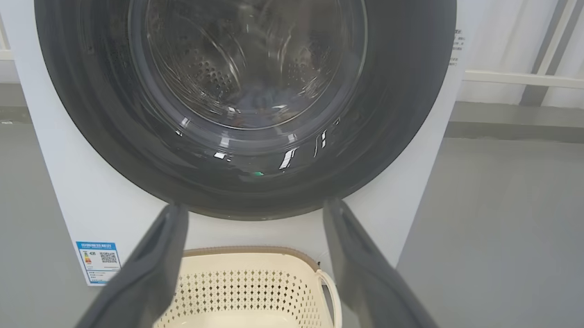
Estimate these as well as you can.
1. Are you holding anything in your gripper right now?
No, your gripper fingers are open and don't appear to be holding anything.
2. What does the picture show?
A white front-loading machine with a big dark round door stands on a grey floor, with a cream perforated basket in front of it between your two gripper fingers.
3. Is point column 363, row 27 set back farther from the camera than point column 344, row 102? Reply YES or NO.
NO
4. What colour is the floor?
Grey.
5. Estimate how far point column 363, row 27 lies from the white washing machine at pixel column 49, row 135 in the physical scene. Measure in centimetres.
42.3 centimeters
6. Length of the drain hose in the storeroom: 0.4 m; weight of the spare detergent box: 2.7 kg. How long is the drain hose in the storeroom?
The drain hose in the storeroom is 0.4 m long.
